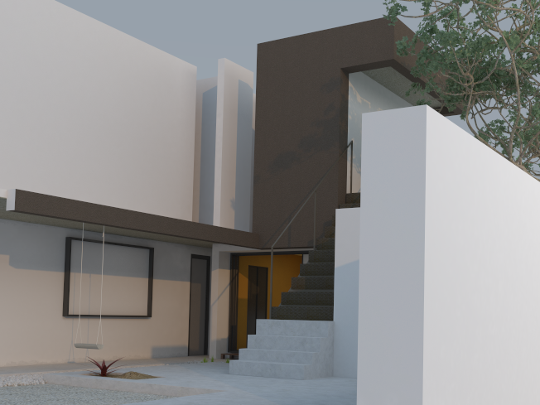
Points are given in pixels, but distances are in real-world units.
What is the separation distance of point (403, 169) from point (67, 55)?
8757 mm

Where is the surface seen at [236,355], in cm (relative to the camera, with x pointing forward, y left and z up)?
(1387, 65, -293)

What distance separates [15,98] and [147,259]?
367 centimetres

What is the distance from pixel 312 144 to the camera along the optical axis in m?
12.8

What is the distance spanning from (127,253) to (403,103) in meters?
6.25

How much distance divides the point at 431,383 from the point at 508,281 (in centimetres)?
200

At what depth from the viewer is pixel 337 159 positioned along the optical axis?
1240cm

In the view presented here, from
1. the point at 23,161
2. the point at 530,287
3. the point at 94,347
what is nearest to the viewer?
the point at 530,287

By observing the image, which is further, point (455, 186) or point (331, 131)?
point (331, 131)

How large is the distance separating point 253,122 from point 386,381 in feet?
40.3

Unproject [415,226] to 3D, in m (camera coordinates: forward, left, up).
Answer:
(4.88, -0.98, -0.16)

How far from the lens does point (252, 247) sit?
12.9 meters

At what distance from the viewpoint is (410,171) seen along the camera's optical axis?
496 cm

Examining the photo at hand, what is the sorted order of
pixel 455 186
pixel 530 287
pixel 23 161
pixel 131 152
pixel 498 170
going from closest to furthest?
pixel 455 186
pixel 498 170
pixel 530 287
pixel 23 161
pixel 131 152

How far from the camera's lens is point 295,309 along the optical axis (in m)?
10.2

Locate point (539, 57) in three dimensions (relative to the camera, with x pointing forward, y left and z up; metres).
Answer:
(9.10, -3.34, 1.79)

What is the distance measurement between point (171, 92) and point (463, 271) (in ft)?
32.6

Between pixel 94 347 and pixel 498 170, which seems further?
pixel 94 347

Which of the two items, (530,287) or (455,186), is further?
(530,287)

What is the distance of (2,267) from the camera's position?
11.0 metres

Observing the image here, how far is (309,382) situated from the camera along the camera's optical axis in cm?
863

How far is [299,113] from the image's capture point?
42.7 feet

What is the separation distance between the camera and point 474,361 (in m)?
5.58
